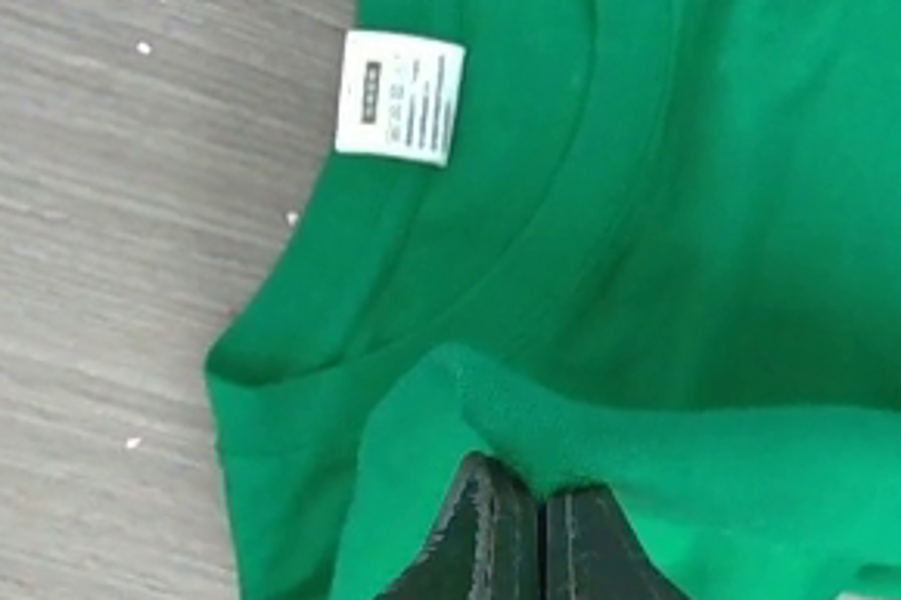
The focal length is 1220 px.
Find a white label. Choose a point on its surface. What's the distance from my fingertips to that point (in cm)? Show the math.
Where the fingertips would meet: at (537, 485), depth: about 14.9 cm
White label: at (402, 97), depth: about 30.3 cm
Forward = object depth - fingertip depth = 30.3 - 14.9 = 15.4 cm
Right of the fingertips: about -3.7 cm
Down from the fingertips: about -7.7 cm
Distance = sqrt(forward^2 + right^2 + down^2) = sqrt(15.4^2 + (-3.7)^2 + (-7.7)^2) = 17.6 cm
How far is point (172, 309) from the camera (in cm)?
31.6
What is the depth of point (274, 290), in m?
0.314
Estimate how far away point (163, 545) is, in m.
0.325
